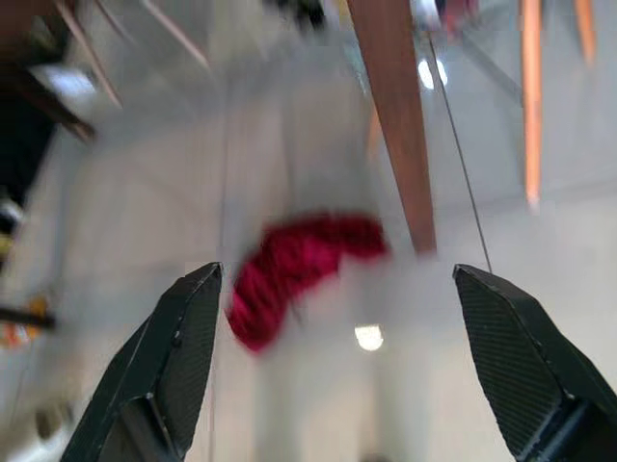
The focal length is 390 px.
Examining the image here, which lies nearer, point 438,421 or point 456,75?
point 438,421

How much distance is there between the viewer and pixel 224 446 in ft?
2.475

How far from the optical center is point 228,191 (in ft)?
3.341

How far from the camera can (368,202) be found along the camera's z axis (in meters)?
0.869

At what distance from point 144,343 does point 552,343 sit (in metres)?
0.079

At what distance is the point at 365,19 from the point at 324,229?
583mm

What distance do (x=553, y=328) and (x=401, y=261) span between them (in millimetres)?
732

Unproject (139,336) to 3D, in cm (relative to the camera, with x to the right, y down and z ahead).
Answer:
(-3.4, 2.2, 7.7)

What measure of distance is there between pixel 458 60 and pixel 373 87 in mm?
778

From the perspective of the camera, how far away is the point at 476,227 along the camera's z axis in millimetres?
764

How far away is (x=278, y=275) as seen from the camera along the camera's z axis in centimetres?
80.9

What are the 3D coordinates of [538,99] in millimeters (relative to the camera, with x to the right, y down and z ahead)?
(350, -195, 576)

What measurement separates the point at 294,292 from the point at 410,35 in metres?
0.627

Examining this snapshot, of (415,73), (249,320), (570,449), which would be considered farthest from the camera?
(249,320)

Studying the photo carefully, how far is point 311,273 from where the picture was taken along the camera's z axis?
0.803m

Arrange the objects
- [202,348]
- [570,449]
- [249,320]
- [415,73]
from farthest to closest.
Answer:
[249,320] → [415,73] → [202,348] → [570,449]

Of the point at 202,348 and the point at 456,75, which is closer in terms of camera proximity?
the point at 202,348

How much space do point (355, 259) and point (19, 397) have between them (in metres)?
0.921

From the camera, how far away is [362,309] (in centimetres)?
78.3

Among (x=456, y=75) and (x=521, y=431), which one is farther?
(x=456, y=75)

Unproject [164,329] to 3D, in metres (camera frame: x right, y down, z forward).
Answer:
(-0.029, 0.020, 0.076)

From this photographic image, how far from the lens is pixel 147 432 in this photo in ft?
0.224

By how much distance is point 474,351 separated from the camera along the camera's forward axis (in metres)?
0.103
